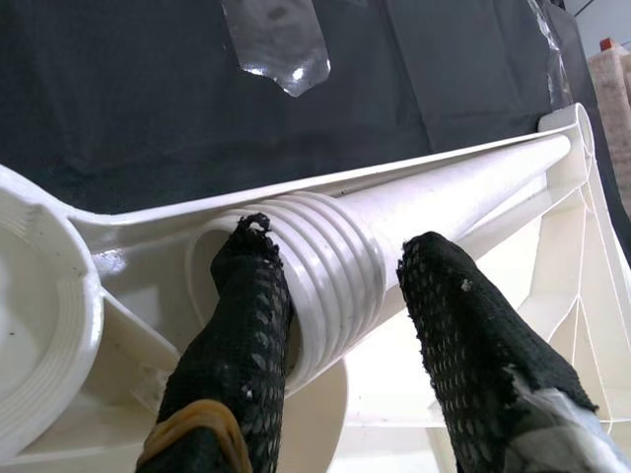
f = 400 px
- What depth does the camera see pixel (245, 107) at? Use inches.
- 5.9 inches
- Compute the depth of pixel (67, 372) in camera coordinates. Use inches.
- 2.8 inches
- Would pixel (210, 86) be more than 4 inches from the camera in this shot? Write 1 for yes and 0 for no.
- 1
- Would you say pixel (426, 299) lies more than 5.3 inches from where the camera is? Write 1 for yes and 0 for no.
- 0
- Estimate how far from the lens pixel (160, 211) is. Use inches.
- 3.8 inches
